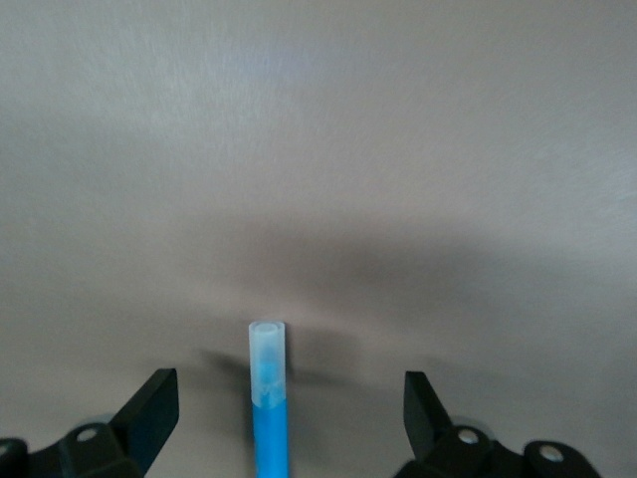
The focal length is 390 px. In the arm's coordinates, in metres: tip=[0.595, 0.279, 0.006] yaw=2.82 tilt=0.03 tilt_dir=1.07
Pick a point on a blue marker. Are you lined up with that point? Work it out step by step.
Blue marker: at (269, 399)
Spot straight below the gripper: (297, 368)
Offset right in the picture: about -0.011 m
Offset up in the picture: about -0.010 m
Picture right, in the arm's axes = (cos(yaw), sin(yaw)) = (cos(2.82), sin(2.82)) = (-0.949, 0.316)
Picture up, in the arm's axes = (-sin(yaw), cos(yaw)) = (-0.316, -0.949)
Move = offset right * picture right + offset up * picture up = -0.011 * (-0.949, 0.316) + (-0.010) * (-0.316, -0.949) = (0.014, 0.006) m
Goal = tip + move = (0.595, 0.279) + (0.014, 0.006) = (0.609, 0.285) m
Distance to move = sqrt(0.014^2 + 0.006^2) = 0.015 m
Lined up (within 0.02 m)? 0.015 < 0.02, so yes
